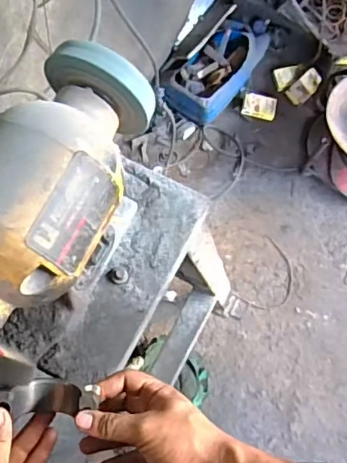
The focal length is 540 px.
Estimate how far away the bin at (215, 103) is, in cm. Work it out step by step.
Edge pixels: (265, 33), (185, 120)
Real size: about 32.7 cm
Size in the image = sqrt((265 - 185)^2 + (120 - 33)^2) = 118 px
Distance = focal length * real size / size in the image = 540 * 32.7 / 118 = 149.6 cm
